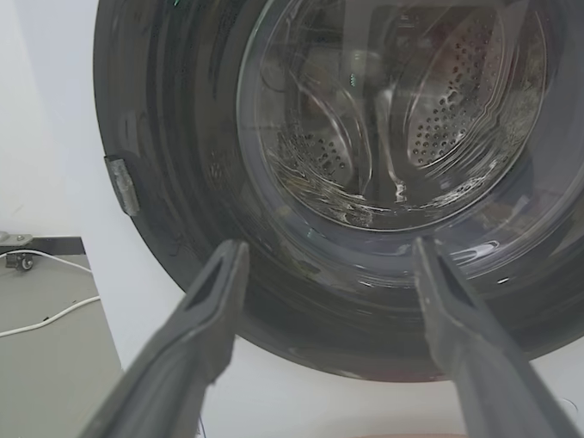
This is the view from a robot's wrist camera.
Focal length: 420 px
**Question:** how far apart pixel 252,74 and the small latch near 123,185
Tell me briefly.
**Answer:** The actual distance between pixel 252,74 and the small latch near 123,185 is close to 133 mm.

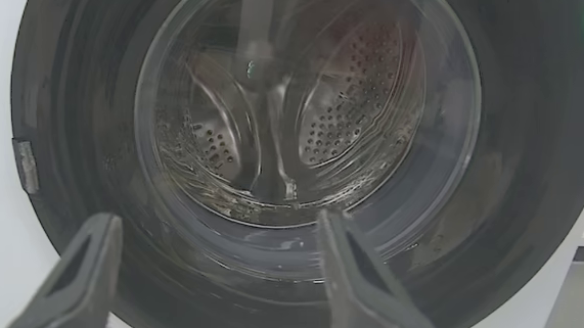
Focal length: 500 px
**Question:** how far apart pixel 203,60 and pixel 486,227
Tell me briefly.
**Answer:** The actual distance between pixel 203,60 and pixel 486,227 is close to 300 mm.

